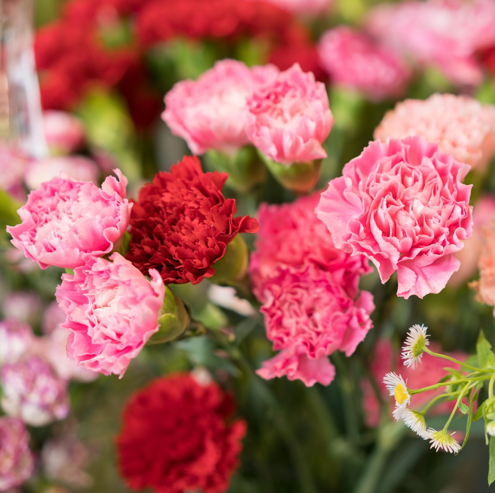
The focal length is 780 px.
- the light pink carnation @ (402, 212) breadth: 5.6 cm
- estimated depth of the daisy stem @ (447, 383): 27.3 cm
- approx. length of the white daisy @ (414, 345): 1.6 cm
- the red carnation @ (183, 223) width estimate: 4.7 cm
